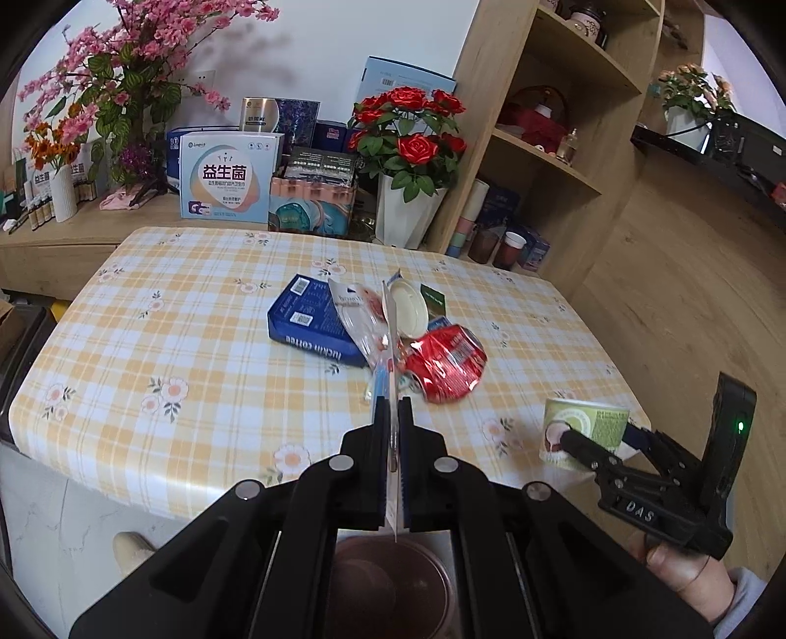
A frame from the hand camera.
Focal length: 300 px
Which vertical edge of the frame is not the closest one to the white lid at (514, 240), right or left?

Left

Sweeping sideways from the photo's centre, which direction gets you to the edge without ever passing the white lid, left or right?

Left

